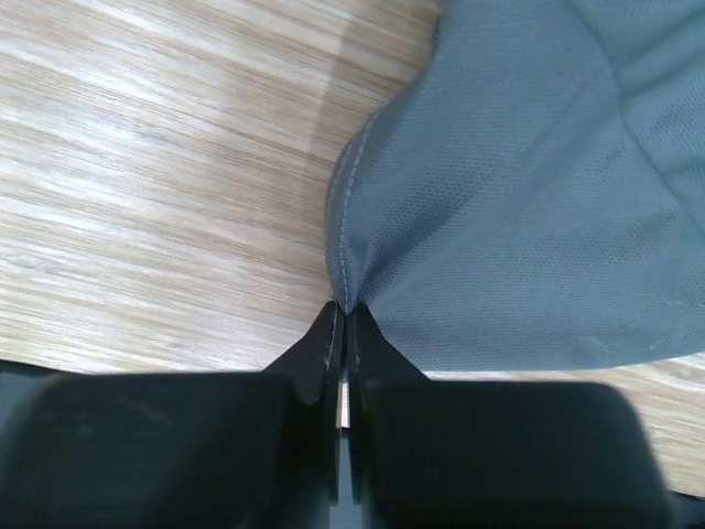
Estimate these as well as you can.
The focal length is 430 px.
Q1. How much farther than pixel column 535, row 481 is pixel column 237, row 133 from the camera? Round it.
A1. 9 cm

Q2. From the viewpoint of this shot, is pixel column 223, row 168 under 5 cm away? (yes/no)
A2. no

Q3. Depth reading at pixel column 176, row 263? Round it.
A3. 14 cm

Q4. How far does the camera sit from pixel column 514, row 492? Round it.
A4. 3 cm

